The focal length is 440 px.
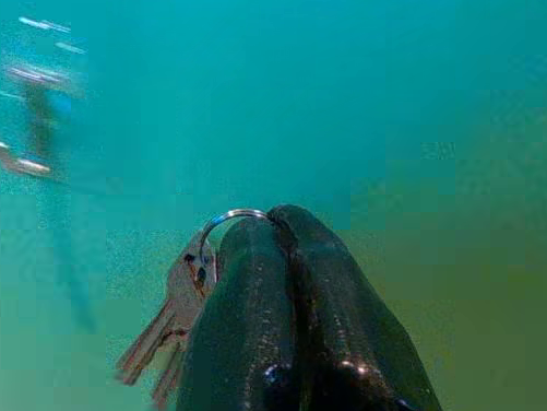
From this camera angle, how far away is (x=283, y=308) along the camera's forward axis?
6.7cm

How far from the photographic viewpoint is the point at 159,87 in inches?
4.13

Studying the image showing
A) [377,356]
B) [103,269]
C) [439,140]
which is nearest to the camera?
[377,356]

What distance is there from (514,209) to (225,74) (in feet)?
0.24

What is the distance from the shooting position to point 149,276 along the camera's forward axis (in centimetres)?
12.1

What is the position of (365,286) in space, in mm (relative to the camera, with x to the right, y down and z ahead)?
(15, 13, 72)

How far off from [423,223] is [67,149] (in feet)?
0.30

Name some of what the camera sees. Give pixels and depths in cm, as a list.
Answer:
- keys [166, 331]: 12.3 cm
- hook [32, 92]: 11.1 cm

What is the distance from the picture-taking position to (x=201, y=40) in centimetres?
10.0

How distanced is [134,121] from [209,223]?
0.03 m

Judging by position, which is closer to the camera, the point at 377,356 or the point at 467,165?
the point at 377,356

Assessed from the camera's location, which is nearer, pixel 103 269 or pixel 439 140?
pixel 439 140

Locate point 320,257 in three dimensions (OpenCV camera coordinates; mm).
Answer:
(8, 9, 75)

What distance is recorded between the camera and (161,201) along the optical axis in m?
0.12

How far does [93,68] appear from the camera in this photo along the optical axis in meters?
0.11

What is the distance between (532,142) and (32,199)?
0.414ft

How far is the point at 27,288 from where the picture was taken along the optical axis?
130 mm

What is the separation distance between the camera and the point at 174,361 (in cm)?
12.5
